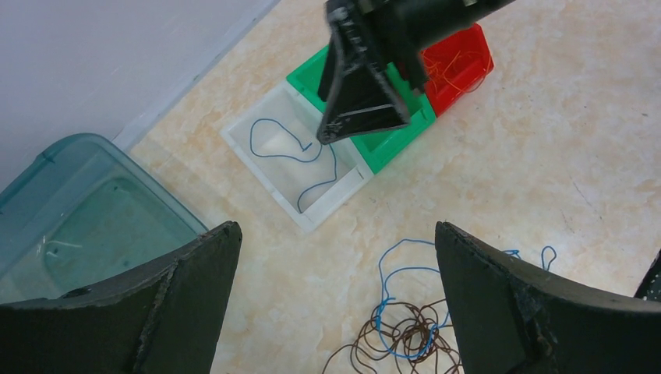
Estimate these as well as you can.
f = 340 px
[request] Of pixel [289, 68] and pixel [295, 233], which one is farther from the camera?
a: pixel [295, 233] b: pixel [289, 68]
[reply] b
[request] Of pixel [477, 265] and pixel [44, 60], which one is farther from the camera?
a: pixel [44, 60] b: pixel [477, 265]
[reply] a
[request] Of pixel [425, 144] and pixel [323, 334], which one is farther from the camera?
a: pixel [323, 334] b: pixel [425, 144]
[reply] b
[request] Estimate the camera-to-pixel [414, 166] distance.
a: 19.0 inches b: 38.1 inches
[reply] a
